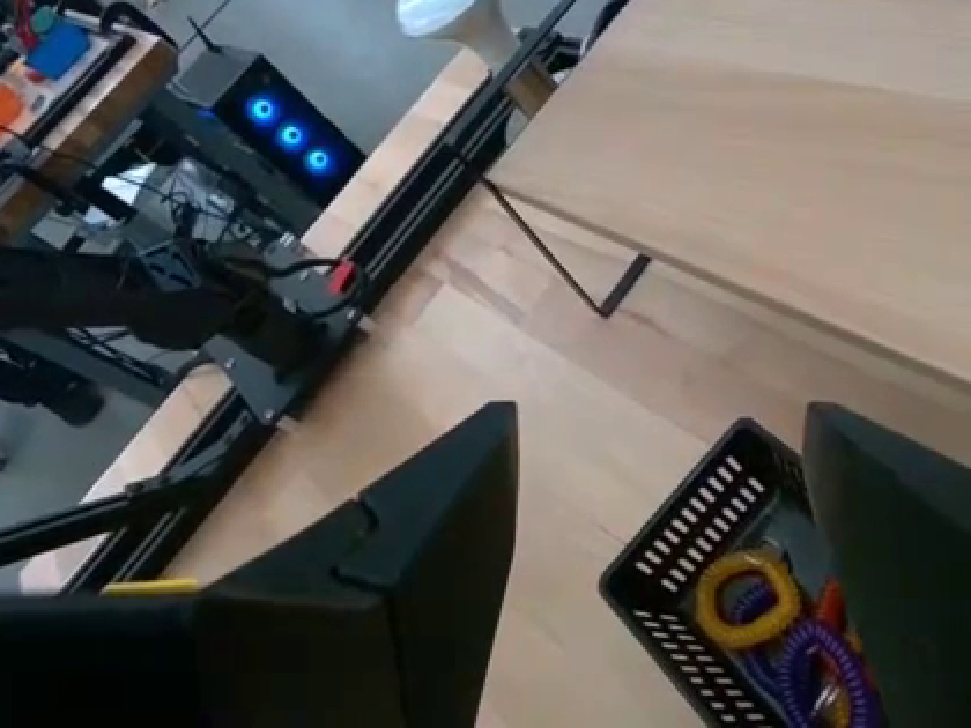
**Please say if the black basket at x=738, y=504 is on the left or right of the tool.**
right

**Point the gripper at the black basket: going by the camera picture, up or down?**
down

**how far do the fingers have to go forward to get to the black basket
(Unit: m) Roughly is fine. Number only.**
0.23

